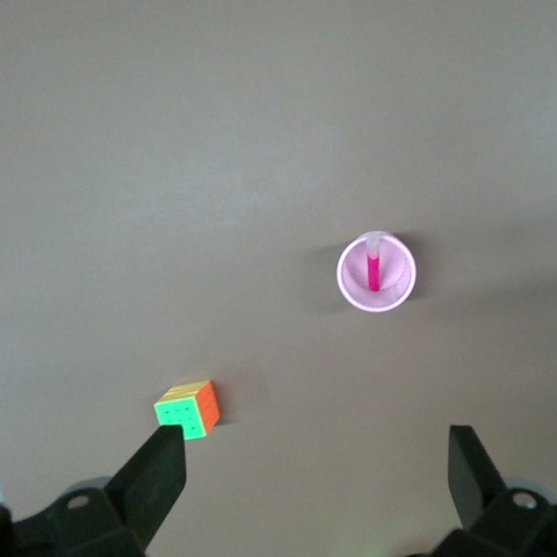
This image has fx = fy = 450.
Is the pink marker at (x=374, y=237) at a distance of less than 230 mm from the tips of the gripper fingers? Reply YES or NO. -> NO
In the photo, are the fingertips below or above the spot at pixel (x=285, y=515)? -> above
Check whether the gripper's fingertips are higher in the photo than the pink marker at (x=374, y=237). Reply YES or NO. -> NO
